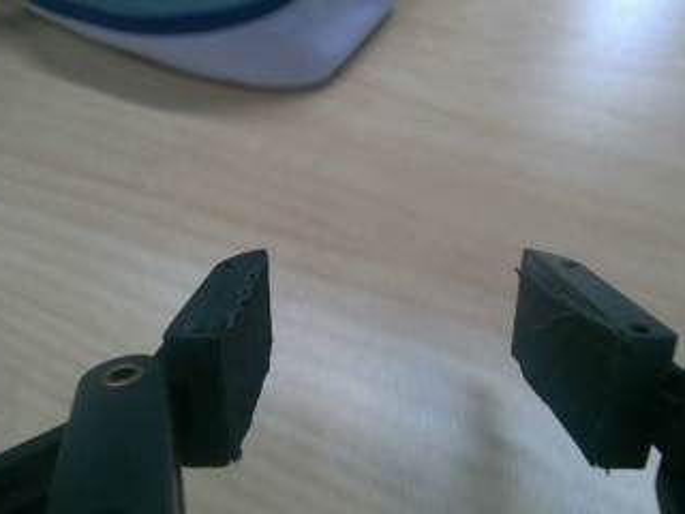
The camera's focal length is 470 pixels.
What's the distance to the desk at (587, 65) from the camera position?
20.1 cm
Work out how far point (602, 305) is from the camera's viewpoint.
7.3 cm
camera to point (262, 202) distance pls
17.5 cm
